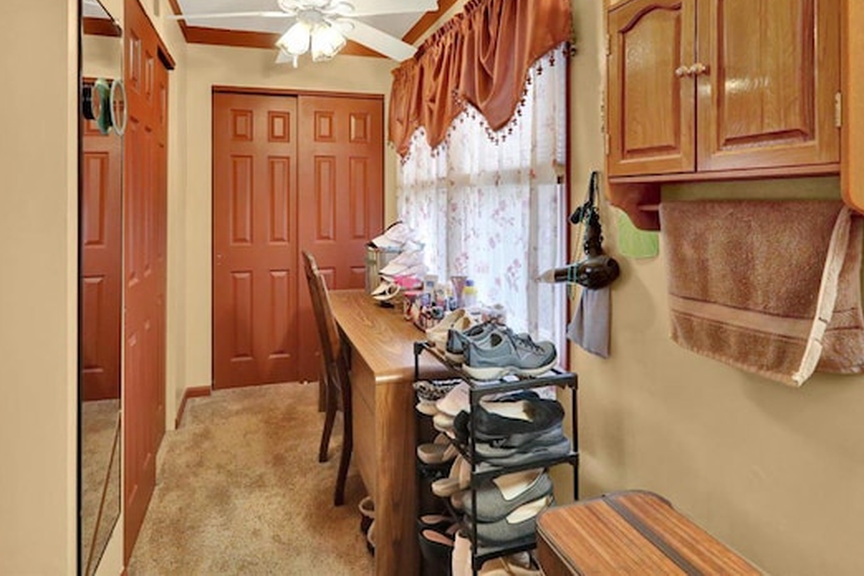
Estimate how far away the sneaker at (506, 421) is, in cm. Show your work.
Edge pixels: (453, 430), (562, 407)
Actual span across the line of sight ≈ 31.7 cm
Span in pixels = √((562 - 453)² + (430 - 407)²) = 111 px
Focal length ≈ 540 px
Distance from the camera = focal length · actual span / span in pixels = 540 · 31.7 / 111 = 154.2 cm
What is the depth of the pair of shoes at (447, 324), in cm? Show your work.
Edge pixels: (466, 309), (433, 344)
Actual span across the line of sight ≈ 17.0 cm
Span in pixels = √((466 - 433)² + (344 - 309)²) = 48 px
Distance from the camera = focal length · actual span / span in pixels = 540 · 17.0 / 48 = 191.2 cm
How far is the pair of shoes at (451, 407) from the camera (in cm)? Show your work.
Edge pixels: (467, 384), (436, 427)
Actual span across the line of sight ≈ 16.5 cm
Span in pixels = √((467 - 436)² + (427 - 384)²) = 53 px
Distance from the camera = focal length · actual span / span in pixels = 540 · 16.5 / 53 = 168.1 cm
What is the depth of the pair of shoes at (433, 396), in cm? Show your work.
Edge pixels: (413, 384), (460, 384)
Actual span across the line of sight ≈ 16.3 cm
Span in pixels = 460 - 413 = 47 px
Distance from the camera = focal length · actual span / span in pixels = 540 · 16.3 / 47 = 187.3 cm
